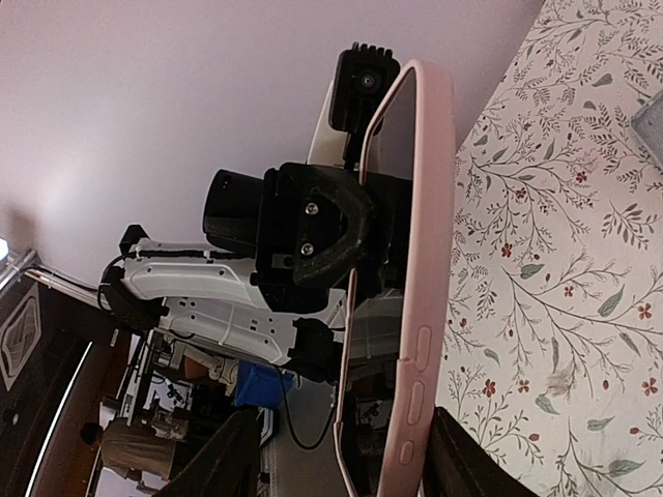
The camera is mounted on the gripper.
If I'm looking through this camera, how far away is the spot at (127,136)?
544 mm
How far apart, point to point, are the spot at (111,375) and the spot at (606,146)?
5748 mm
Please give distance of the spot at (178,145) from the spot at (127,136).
102 mm
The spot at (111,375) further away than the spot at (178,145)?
yes
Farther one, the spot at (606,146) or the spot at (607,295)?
the spot at (606,146)
